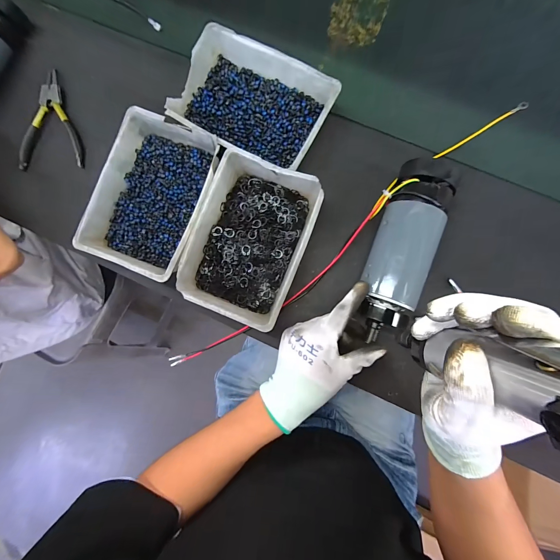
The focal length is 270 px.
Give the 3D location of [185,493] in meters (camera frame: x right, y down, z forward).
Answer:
(-0.110, 0.248, 0.315)

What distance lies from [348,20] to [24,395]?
175.7 centimetres

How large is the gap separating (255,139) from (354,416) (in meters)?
0.502

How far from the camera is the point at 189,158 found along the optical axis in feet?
1.293

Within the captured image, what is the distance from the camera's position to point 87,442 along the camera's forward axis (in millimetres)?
1189

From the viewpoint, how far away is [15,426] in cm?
124.8

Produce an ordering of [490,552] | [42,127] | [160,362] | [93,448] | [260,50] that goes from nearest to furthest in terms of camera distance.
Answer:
[490,552] → [260,50] → [42,127] → [93,448] → [160,362]

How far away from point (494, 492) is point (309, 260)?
0.965ft

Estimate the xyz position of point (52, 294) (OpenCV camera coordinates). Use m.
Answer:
(-0.418, 0.026, 0.498)

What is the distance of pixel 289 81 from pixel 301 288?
0.965 ft

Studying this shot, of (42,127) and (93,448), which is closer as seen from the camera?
(42,127)

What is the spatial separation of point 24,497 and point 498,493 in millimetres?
1750

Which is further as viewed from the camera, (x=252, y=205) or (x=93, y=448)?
(x=93, y=448)

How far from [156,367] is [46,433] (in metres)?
0.503

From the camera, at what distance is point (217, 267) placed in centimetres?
37.0

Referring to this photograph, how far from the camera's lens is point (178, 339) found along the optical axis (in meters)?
1.125

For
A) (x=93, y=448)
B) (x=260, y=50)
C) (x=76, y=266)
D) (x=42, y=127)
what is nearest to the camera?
(x=260, y=50)

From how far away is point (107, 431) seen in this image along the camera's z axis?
1216 mm

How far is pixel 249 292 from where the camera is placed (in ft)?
1.239

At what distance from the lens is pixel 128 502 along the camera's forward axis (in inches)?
10.96

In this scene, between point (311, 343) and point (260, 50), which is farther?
point (260, 50)

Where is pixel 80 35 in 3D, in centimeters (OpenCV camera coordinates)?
(-31.6, -38.8, 42.9)

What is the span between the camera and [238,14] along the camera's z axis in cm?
56.0
